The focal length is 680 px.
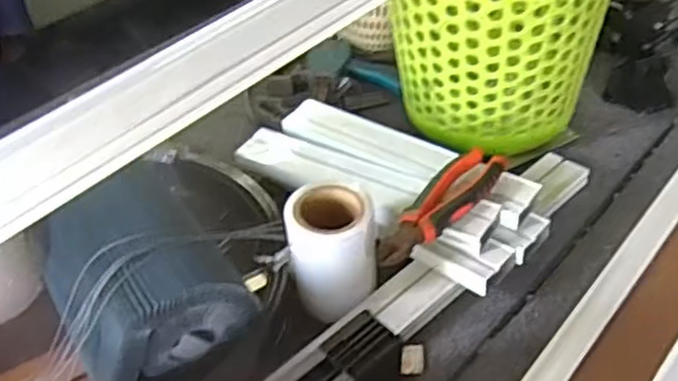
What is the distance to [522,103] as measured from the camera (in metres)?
0.660

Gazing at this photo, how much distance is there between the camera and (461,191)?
58.9 centimetres

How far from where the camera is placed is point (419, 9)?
61.6 cm

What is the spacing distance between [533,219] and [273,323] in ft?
0.803

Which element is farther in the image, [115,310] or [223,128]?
[223,128]

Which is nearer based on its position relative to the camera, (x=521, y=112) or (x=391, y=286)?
(x=391, y=286)

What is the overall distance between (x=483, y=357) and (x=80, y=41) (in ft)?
4.650

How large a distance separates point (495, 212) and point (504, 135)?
128 mm

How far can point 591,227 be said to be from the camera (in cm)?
65.8

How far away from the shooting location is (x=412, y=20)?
63.1 centimetres

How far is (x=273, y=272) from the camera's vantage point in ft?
1.804

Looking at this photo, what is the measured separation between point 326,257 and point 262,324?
2.84 inches

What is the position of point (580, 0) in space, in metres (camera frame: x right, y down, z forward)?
(0.208, -0.164, 0.589)

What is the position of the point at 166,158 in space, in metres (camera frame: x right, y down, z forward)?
(-0.175, -0.032, 0.691)

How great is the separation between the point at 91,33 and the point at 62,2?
0.169 meters

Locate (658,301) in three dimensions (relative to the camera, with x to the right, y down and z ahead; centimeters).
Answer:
(25.8, 9.0, 55.1)

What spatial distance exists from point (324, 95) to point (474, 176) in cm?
27.5

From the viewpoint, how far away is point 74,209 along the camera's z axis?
57.0 cm

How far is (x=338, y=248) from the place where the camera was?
53.0cm

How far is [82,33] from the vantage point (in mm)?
1647

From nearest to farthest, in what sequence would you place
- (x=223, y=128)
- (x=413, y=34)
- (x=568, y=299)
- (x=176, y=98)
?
(x=176, y=98) < (x=568, y=299) < (x=413, y=34) < (x=223, y=128)

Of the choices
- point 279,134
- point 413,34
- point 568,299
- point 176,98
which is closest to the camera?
point 176,98
